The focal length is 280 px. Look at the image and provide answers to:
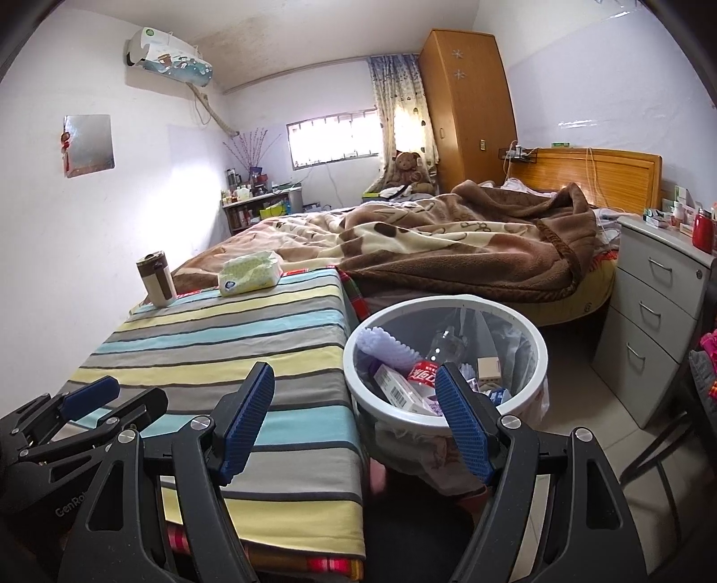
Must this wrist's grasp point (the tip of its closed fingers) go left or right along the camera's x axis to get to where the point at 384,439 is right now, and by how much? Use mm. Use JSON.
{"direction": "right", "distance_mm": 29}

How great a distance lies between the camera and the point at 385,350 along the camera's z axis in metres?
0.326

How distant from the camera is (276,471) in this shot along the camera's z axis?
0.618 ft

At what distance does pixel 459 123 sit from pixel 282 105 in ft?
5.982

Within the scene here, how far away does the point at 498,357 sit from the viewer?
34.8 centimetres

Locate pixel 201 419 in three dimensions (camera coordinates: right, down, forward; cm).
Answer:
(-4.9, 3.9, 7.4)

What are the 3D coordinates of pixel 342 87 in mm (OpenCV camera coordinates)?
(-96, -2166, 2245)

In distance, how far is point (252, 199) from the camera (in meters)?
2.383

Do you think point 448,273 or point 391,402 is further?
point 448,273

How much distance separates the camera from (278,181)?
2.693 metres

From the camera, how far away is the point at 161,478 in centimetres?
17.0

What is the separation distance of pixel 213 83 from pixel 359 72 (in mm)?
1542

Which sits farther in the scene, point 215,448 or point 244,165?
point 244,165

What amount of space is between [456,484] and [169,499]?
0.274m

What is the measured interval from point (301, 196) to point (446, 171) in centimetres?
148.0

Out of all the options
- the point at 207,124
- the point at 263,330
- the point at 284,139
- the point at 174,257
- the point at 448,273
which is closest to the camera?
the point at 263,330

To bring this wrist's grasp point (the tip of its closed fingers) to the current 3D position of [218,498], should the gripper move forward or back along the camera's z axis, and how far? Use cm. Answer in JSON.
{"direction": "back", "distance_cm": 8.1}

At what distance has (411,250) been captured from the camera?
2.711ft

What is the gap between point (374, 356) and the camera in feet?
1.071

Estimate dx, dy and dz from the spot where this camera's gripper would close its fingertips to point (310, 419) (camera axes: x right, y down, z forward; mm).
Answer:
(-39, 78, 109)

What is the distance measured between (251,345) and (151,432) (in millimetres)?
191

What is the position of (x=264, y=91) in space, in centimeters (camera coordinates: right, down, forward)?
(-94.1, -221.8, 226.1)

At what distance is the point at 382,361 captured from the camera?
1.093ft

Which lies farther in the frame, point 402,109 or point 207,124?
point 402,109

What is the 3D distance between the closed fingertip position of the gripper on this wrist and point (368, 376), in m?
0.208

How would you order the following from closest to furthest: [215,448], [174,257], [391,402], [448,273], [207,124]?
1. [215,448]
2. [391,402]
3. [448,273]
4. [174,257]
5. [207,124]

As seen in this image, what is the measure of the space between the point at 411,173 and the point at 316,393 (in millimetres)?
2607
